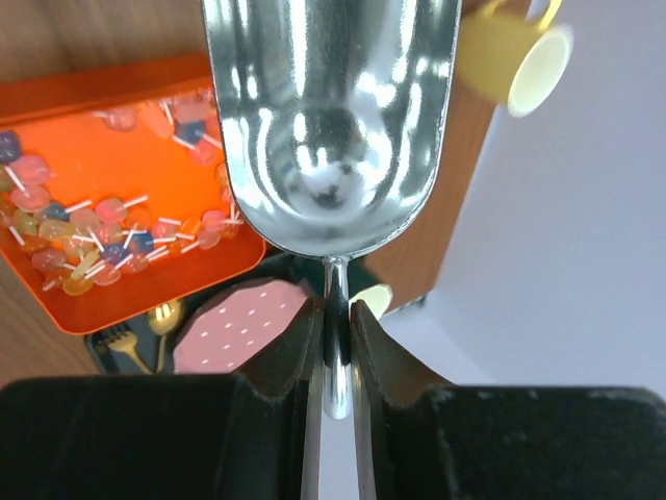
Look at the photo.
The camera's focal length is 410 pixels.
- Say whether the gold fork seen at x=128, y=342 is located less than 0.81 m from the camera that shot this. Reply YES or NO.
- YES
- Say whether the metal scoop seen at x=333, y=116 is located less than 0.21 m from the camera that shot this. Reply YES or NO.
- YES
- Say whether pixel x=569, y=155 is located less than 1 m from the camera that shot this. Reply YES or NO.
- YES
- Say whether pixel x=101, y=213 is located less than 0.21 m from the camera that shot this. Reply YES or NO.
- NO
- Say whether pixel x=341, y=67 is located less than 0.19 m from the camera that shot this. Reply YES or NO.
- YES
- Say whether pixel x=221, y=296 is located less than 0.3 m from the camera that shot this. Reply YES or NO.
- NO
